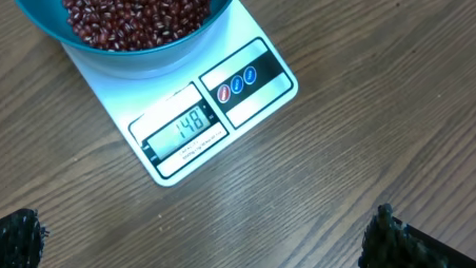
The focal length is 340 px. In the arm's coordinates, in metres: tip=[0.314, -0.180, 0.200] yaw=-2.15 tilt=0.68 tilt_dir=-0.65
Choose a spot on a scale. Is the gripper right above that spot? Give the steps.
Scale: pixel (260, 98)
Spot straight below the gripper: (193, 200)
Gap right in the image ≈ 0.057 m
Gap up in the image ≈ 0.088 m
Image right, in the arm's axes = (cos(yaw), sin(yaw)) = (cos(-2.15), sin(-2.15)) = (-0.547, -0.837)
Image up, in the arm's axes = (-sin(yaw), cos(yaw)) = (0.837, -0.547)
Move = gap right × image right + gap up × image up = 0.057 × (-0.547, -0.837) + 0.088 × (0.837, -0.547) = (0.042, -0.096) m
Target = tip + move = (0.314, -0.180) + (0.042, -0.096) = (0.356, -0.276) m
Length of the move = √(0.042² + (-0.096)²) = 0.105 m
Lined up (within 0.02 m)? 0.105 ≥ 0.02, so no
